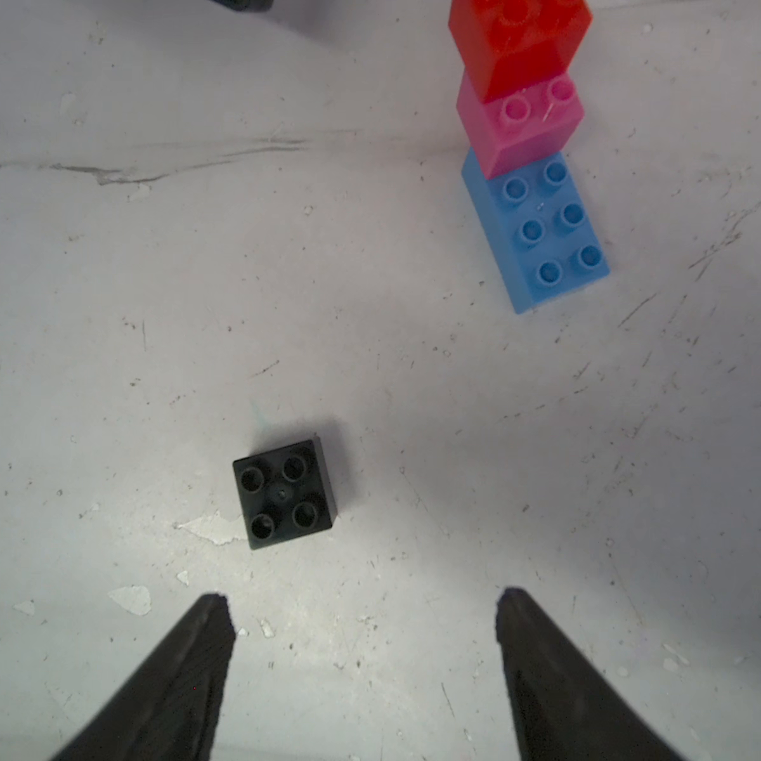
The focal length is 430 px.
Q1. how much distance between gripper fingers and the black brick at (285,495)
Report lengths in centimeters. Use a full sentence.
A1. Right now, the black brick at (285,495) is 7.1 cm from the gripper tips.

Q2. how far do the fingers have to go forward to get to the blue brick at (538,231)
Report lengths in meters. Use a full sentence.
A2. Along where the gripper points, the separation between its tips and the blue brick at (538,231) is 0.105 m.

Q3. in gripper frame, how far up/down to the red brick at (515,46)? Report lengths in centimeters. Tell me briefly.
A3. You'd move 11.3 cm up.

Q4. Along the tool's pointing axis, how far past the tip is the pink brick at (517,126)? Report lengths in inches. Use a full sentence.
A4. Along the gripper's pointing direction, the pink brick at (517,126) lies ahead of the fingertips by 4.0 in.

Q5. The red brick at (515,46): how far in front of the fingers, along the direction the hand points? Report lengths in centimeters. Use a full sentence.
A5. For the fingertips to be even with the red brick at (515,46), the arm must advance 9.7 cm.

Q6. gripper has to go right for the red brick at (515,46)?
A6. yep

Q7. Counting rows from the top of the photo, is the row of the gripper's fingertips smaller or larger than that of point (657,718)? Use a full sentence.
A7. The row number is smaller for the gripper's fingertips.

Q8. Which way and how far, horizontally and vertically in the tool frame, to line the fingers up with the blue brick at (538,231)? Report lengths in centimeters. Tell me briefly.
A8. Move 6.7 cm to the right and 6.0 cm up.

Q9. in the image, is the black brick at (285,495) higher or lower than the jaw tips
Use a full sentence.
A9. In the image, the black brick at (285,495) appears higher than the jaw tips.

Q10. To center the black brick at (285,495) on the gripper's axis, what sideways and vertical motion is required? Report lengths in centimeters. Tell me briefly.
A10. It's 2.8 cm to the left and 2.2 cm down.

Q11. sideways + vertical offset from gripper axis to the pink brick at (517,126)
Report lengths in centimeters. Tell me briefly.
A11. It's 5.2 cm to the right and 9.3 cm up.

